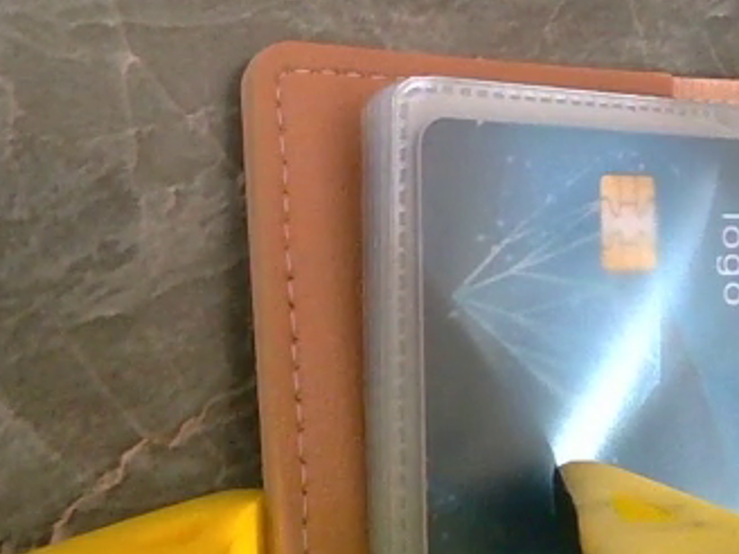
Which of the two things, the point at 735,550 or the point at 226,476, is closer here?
the point at 735,550

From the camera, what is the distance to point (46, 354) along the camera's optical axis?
8.7cm

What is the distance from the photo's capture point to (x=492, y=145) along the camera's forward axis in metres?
0.091

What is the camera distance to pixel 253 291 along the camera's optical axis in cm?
9.4

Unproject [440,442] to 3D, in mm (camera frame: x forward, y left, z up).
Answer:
(91, -7, -16)

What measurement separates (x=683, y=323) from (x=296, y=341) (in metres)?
0.045

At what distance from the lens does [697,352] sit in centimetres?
10.4

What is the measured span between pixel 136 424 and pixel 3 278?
1.9 centimetres

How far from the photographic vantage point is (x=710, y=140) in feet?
0.341

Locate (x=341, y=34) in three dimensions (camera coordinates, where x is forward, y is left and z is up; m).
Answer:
(0.098, 0.003, 0.027)

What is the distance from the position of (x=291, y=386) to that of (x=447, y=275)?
20 mm

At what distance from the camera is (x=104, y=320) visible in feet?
0.293

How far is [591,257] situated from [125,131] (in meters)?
0.051

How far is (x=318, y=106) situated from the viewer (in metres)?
0.096

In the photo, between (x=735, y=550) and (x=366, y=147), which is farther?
(x=366, y=147)

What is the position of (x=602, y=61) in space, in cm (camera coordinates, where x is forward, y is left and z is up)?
(11.3, -3.0, 2.8)

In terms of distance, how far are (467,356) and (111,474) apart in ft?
0.121

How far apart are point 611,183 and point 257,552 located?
2.10 inches

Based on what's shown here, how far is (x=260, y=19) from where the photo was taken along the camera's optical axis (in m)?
0.095

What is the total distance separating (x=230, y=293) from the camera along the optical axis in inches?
3.71
